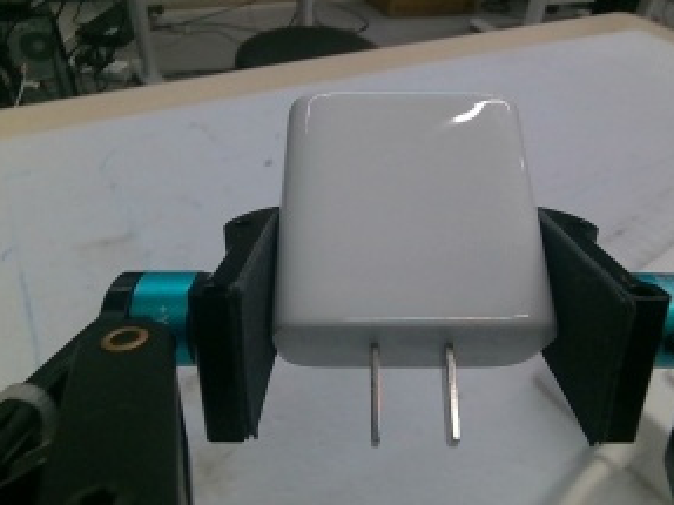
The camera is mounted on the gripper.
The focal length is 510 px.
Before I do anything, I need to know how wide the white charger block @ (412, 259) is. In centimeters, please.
4.9 cm

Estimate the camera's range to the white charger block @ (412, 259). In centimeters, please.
9.2 cm

